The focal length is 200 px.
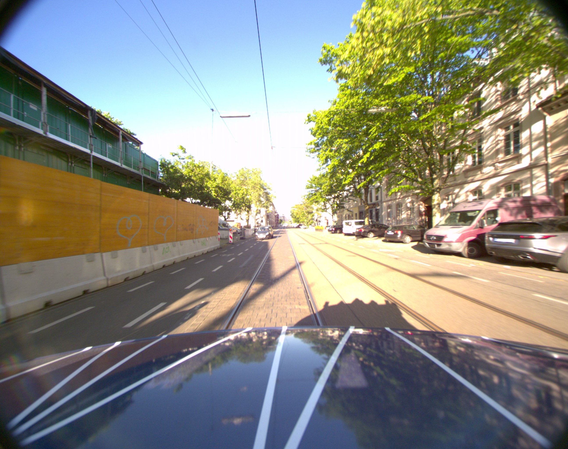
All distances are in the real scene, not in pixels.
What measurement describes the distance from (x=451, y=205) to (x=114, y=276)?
22924 millimetres

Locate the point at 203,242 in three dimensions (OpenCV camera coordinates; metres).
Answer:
(-5.19, 1.00, 12.66)

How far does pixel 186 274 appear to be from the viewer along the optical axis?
7.60 m

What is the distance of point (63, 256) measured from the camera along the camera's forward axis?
4.69 metres

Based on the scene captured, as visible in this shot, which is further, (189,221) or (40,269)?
(189,221)

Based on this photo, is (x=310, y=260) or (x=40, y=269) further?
(x=310, y=260)

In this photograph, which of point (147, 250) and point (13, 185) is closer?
point (13, 185)

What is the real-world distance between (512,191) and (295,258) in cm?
1436

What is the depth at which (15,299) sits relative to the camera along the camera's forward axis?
3.79 meters

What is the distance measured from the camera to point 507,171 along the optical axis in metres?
12.4

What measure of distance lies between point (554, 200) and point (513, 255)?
8.05 metres

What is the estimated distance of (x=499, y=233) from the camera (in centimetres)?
686

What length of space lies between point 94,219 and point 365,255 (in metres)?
10.3

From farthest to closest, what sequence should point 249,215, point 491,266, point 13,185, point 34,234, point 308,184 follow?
1. point 249,215
2. point 308,184
3. point 491,266
4. point 34,234
5. point 13,185

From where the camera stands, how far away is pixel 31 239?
4.08 metres

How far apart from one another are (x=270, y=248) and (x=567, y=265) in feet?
41.5

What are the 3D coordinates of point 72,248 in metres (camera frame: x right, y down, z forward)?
(-5.21, 0.53, 4.88)

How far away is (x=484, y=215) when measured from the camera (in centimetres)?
848

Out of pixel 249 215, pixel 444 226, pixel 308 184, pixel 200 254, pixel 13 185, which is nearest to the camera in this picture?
pixel 13 185

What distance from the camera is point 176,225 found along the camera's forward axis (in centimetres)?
958

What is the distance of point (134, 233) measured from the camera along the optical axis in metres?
6.96

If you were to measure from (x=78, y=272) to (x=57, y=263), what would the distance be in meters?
0.52

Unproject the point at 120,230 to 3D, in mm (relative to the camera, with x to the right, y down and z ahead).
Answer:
(-5209, 114, 6306)
